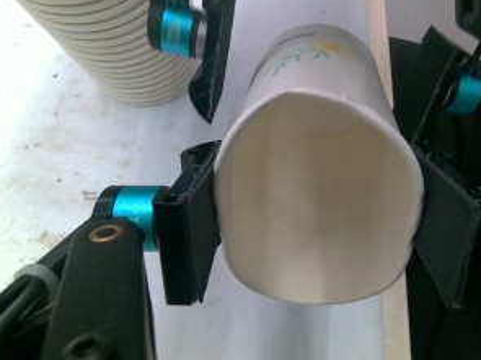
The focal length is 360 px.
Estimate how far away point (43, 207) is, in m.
0.199
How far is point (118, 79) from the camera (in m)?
0.187
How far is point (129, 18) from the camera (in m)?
0.151
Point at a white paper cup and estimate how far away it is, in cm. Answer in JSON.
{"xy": [312, 241], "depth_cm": 10.2}
